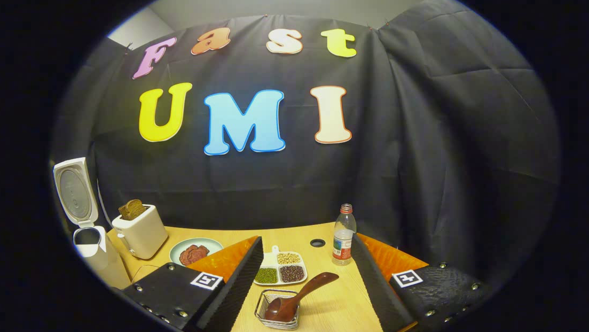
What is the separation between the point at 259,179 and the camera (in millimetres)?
678

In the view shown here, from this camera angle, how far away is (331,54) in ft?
2.24

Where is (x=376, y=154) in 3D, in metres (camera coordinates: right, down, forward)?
(0.348, -0.055, 0.673)

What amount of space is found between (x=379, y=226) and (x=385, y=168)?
0.29 meters

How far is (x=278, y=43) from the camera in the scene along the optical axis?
2.111ft

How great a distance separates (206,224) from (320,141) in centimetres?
65.4

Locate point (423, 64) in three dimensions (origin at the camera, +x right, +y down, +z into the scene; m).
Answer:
(0.596, -0.546, 0.488)

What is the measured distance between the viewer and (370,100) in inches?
27.72

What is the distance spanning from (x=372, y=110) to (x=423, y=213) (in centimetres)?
54.5

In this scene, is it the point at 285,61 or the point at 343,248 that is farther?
the point at 285,61

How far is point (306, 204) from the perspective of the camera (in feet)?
2.33

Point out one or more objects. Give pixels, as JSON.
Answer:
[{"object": "holder", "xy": [291, 324]}, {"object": "desk", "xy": [336, 312]}]

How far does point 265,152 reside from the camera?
2.209ft

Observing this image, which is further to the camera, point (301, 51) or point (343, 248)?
point (301, 51)

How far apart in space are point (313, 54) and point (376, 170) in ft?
2.27

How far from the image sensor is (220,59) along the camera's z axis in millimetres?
612

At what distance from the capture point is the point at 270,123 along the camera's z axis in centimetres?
66.7

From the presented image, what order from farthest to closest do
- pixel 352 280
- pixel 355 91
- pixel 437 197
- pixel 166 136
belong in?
pixel 355 91, pixel 166 136, pixel 437 197, pixel 352 280
